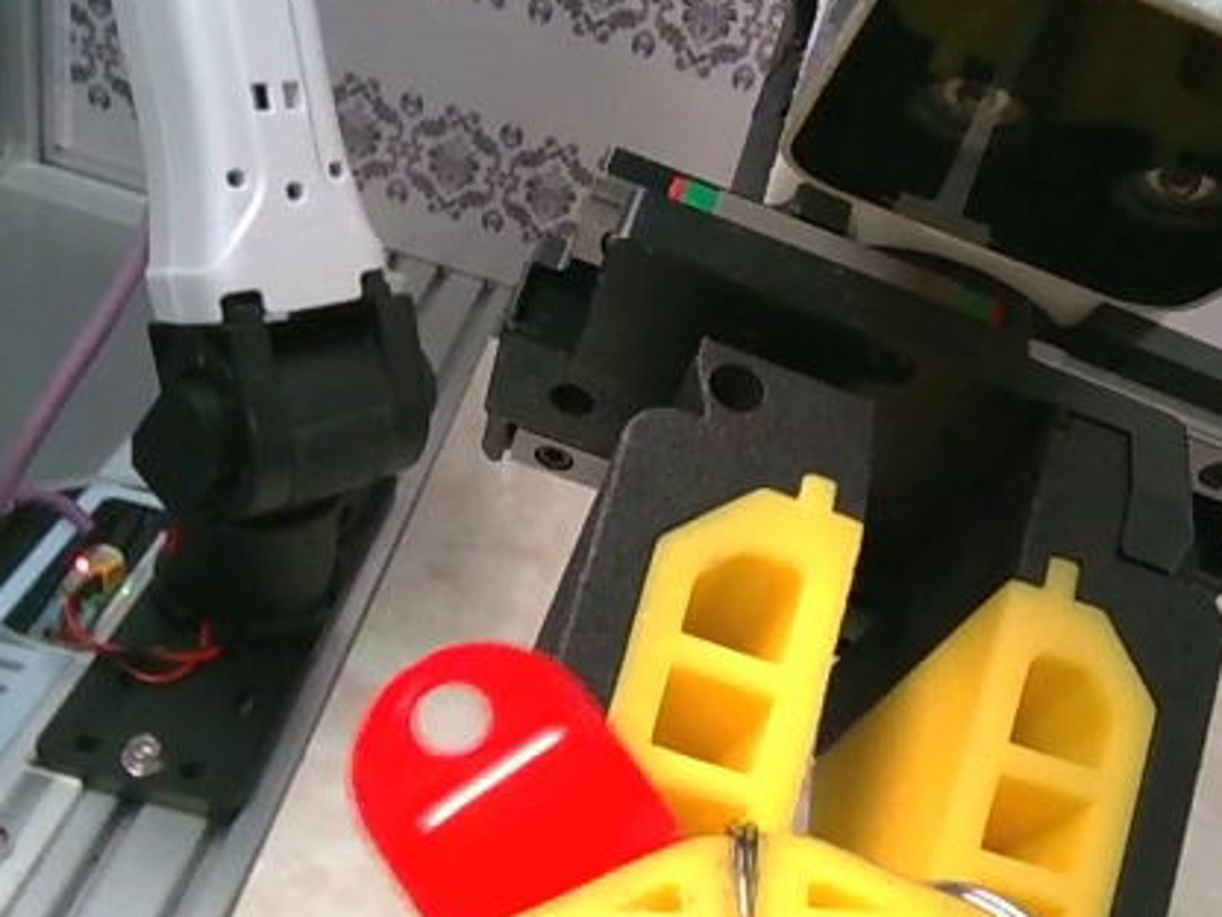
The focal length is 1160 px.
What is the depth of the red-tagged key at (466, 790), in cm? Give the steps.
Actual size ≈ 2.0 cm
Edges: (374, 837), (602, 723)
Apparent size = √((602 - 374)² + (837 - 723)²) = 255 px
Distance from the camera = focal length × actual size / apparent size = 1160 × 2.0 / 255 = 9.1 cm
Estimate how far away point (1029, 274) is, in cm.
13.7
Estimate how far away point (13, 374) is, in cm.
52.8
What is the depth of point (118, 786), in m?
0.38
